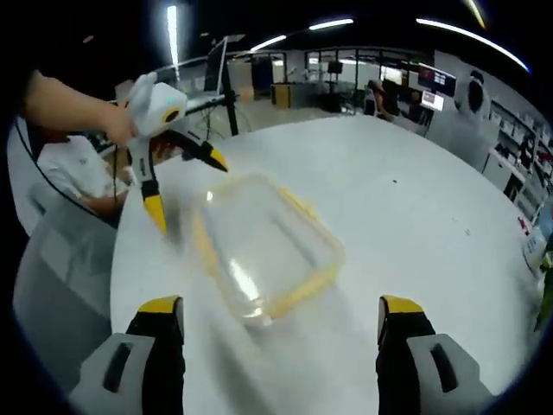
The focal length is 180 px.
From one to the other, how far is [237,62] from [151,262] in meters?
5.98

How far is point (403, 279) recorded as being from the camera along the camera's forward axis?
185 mm

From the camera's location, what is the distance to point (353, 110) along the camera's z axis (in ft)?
13.73

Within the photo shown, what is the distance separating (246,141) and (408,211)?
500mm

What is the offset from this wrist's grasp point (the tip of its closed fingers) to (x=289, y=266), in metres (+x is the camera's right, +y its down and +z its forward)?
(0.001, 0.010, 0.091)

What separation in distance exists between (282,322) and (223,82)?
0.87 meters

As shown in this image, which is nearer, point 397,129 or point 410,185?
point 410,185

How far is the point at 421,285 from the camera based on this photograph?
6.83 inches

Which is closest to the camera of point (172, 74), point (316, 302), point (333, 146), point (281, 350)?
point (281, 350)

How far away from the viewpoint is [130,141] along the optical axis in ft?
0.56

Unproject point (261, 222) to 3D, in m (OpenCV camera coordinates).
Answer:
(-0.028, 0.014, 0.278)

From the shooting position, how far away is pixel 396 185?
0.34 m

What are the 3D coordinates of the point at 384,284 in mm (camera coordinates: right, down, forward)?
(129, 88, 186)

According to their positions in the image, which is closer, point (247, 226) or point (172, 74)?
point (247, 226)

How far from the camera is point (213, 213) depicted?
0.30 meters

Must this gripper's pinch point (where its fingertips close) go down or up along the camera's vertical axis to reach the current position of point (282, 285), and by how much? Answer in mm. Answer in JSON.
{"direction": "down", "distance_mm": 28}

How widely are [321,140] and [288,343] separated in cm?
54.0

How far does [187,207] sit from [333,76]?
554.8 cm

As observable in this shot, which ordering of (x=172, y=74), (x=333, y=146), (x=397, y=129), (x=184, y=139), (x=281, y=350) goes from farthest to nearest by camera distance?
(x=172, y=74) > (x=397, y=129) > (x=333, y=146) > (x=184, y=139) > (x=281, y=350)

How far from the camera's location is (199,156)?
0.926 feet

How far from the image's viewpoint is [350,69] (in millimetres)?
3727

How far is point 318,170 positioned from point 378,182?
0.447 feet

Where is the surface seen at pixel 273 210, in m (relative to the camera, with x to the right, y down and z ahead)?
(-0.010, -0.005, 0.296)

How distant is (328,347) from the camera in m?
0.14

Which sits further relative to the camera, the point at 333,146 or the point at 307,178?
the point at 333,146

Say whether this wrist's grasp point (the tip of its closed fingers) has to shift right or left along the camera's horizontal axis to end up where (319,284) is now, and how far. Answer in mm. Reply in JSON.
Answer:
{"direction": "right", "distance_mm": 20}

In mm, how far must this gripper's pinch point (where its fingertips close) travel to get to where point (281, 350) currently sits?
82
